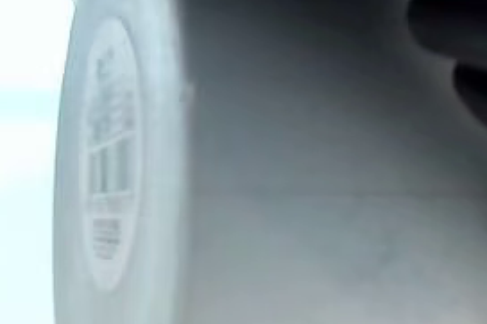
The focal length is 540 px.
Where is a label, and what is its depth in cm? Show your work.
Location: (108, 165)
Opposite edges: (111, 18), (111, 289)
Size in pixels = 289 - 18 = 271 px
Physical size ≈ 4.0 cm
Distance = focal length × physical size / size in pixels = 540 × 4.0 / 271 = 8.0 cm
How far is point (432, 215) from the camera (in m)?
0.07
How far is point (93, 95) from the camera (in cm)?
8.9
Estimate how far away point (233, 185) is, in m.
0.06
